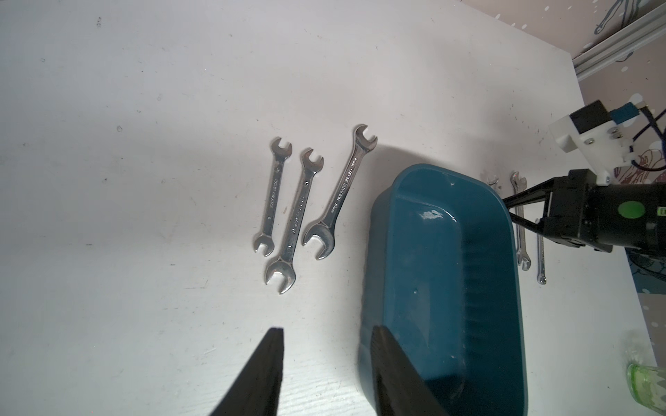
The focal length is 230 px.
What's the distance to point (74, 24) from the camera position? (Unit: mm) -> 223
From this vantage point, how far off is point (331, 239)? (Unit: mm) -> 261
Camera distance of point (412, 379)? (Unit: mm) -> 66
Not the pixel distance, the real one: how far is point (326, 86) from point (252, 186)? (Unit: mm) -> 160
